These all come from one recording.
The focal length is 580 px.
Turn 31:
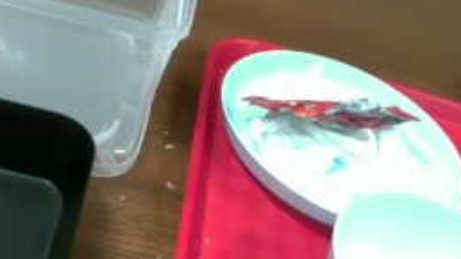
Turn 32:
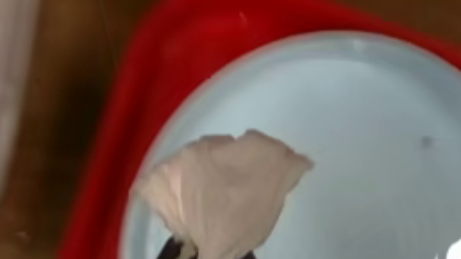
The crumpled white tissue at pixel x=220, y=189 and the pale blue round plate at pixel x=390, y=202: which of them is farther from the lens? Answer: the pale blue round plate
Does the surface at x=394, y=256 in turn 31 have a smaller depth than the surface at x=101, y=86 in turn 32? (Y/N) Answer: N
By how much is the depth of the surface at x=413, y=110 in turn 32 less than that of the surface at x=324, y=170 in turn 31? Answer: 14.1 cm
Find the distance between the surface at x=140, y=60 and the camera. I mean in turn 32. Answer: 24.2 cm
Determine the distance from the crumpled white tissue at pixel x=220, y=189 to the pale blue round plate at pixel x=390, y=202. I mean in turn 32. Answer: 18.9 cm
